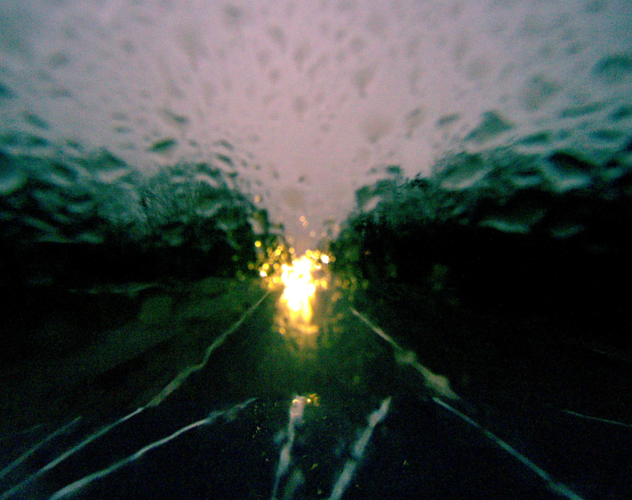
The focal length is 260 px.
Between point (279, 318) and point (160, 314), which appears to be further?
point (160, 314)

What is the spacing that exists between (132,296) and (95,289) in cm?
1066

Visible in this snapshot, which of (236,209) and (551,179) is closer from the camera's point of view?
(551,179)

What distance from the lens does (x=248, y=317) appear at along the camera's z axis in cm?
826

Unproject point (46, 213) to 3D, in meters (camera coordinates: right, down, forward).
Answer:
(-32.74, -4.41, 30.33)

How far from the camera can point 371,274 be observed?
41505 mm

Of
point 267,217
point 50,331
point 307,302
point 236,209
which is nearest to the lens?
point 50,331

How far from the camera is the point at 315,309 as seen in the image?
9.34 m

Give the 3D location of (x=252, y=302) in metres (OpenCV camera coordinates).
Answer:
(-2.84, 2.31, 11.37)

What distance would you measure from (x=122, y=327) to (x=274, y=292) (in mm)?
8147

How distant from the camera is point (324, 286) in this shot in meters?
17.7

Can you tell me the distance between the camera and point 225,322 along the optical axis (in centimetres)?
778

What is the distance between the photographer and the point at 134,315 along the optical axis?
29.3ft

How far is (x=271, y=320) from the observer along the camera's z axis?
306 inches

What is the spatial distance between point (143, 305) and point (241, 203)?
103 feet

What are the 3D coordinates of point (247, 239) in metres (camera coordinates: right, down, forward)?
(-15.71, -2.38, 59.10)

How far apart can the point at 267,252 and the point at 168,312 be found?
64.0 meters

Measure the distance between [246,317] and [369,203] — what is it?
3876cm

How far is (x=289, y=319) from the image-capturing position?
744cm

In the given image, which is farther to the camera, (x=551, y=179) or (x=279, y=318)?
(x=551, y=179)

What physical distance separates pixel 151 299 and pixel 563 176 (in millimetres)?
34211

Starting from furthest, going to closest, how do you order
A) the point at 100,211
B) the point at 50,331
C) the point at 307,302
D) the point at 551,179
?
1. the point at 100,211
2. the point at 551,179
3. the point at 307,302
4. the point at 50,331

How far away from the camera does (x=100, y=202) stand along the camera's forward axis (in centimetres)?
3682
